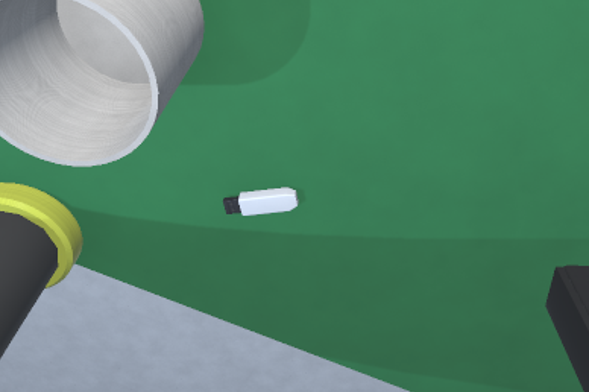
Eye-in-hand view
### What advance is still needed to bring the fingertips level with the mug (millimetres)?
~246 millimetres

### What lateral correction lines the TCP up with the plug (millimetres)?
39 millimetres left

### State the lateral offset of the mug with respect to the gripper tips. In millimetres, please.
148 millimetres left

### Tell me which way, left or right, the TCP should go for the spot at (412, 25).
Right

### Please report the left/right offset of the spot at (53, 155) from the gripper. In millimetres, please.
126 millimetres left

